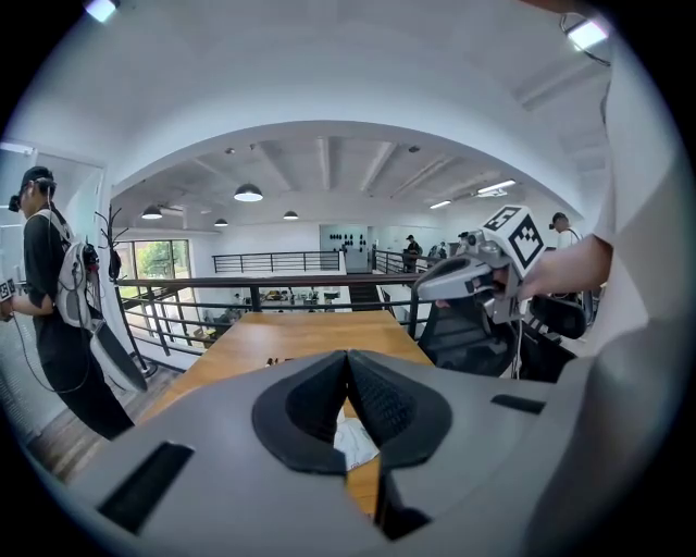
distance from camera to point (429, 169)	401 centimeters.
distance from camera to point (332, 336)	81 centimeters.
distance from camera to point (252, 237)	622 centimeters.
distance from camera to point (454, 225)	630 centimeters.
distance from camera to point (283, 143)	307 centimeters.
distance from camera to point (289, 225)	634 centimeters.
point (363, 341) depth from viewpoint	77 centimeters.
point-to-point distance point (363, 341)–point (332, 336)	17 centimeters.
